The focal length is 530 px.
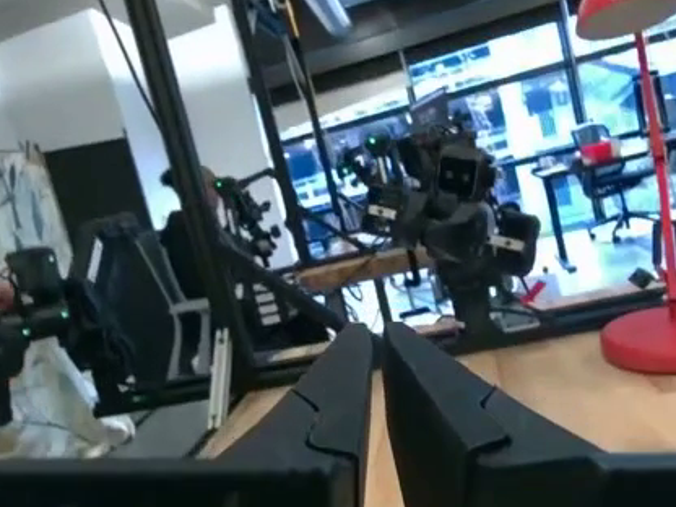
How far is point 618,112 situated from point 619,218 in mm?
865

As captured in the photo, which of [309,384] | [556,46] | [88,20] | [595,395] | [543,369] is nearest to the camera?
[309,384]

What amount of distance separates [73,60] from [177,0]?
802 millimetres

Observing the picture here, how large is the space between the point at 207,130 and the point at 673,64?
3.701m

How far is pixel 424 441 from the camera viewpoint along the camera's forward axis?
7.7cm

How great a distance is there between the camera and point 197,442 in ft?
2.166

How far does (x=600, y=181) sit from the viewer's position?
4.275 meters

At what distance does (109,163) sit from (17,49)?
1160 millimetres

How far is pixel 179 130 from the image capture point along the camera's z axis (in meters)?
0.775

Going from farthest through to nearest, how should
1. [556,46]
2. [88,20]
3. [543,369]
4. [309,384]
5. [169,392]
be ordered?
[556,46] > [88,20] > [169,392] > [543,369] > [309,384]

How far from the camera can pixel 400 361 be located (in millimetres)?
88

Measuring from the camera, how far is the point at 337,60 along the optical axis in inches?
172.42

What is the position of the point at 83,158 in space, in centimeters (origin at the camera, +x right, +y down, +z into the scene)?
(-139.2, -52.0, 288.0)

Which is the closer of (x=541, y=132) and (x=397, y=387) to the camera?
(x=397, y=387)

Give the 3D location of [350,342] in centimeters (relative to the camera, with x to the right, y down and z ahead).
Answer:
(0.2, 1.6, 9.4)

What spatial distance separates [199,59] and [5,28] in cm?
117.8

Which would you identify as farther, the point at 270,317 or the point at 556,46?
the point at 556,46

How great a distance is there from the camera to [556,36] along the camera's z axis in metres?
4.299

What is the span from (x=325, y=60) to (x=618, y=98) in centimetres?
241.3

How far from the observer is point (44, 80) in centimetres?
330.8

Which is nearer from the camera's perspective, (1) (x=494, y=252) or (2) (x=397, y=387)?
(2) (x=397, y=387)

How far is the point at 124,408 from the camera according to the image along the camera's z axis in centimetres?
85.4

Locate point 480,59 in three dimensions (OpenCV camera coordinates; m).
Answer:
(1.175, -1.605, 4.384)
